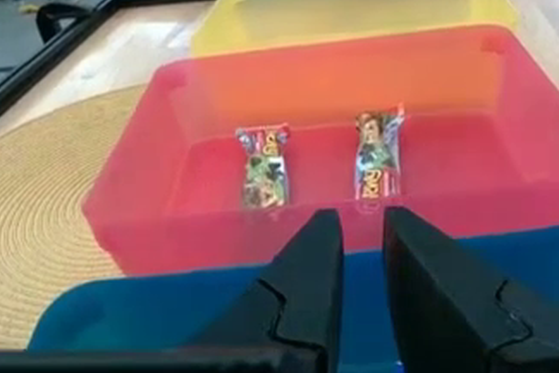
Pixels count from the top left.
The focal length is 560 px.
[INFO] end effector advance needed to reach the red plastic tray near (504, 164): 9.7 inches
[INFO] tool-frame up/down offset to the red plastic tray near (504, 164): 3.7 inches down
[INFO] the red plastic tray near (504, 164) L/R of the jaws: right
